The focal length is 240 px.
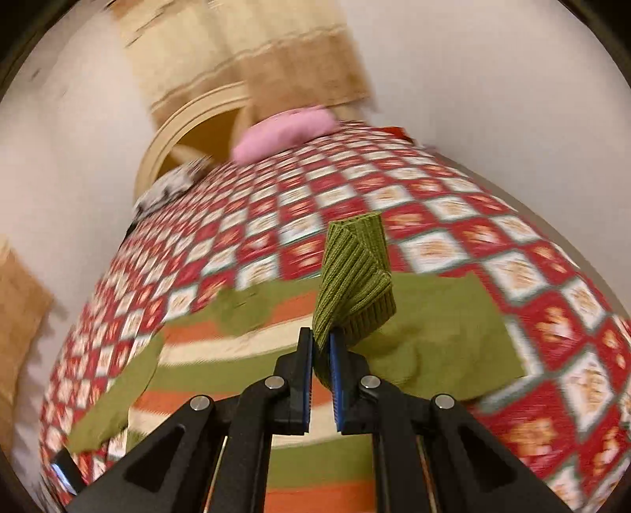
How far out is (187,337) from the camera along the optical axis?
0.354 meters

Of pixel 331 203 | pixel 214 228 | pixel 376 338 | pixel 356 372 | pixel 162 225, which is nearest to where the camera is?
pixel 356 372

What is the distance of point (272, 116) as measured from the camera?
1355mm

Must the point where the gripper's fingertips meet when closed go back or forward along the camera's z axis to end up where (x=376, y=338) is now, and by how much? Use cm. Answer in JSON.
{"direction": "forward", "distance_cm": 12.8}

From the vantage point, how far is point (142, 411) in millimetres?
257

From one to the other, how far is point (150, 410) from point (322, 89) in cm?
176.9

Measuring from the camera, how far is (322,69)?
3.908 feet

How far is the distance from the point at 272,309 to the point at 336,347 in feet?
0.855

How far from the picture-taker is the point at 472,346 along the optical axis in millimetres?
207

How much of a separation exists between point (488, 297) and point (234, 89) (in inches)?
68.18

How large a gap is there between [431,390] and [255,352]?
217mm

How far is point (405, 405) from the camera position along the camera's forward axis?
0.062 meters

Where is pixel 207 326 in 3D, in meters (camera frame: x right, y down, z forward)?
(-0.181, 0.091, 0.362)

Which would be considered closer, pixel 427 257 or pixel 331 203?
pixel 427 257

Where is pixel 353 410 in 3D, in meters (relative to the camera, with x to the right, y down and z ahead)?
(0.011, 0.043, 0.067)

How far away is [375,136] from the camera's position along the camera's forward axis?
0.916 m

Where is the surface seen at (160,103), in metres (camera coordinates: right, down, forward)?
(-1.109, -1.184, 1.135)

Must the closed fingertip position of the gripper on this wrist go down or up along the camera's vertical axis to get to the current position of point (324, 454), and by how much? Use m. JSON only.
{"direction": "down", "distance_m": 0.133}

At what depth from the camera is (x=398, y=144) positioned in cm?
79.3

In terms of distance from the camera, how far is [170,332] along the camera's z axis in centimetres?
37.1

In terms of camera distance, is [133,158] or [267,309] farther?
[133,158]

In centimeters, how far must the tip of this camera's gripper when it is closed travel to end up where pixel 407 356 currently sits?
14.5

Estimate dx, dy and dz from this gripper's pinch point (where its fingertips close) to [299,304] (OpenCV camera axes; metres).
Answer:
(-0.028, 0.010, 0.212)

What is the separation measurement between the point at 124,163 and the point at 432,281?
2.169m

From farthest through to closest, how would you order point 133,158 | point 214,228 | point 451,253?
point 133,158 → point 214,228 → point 451,253

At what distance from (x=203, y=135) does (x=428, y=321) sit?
1742mm

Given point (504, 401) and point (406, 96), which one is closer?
point (504, 401)
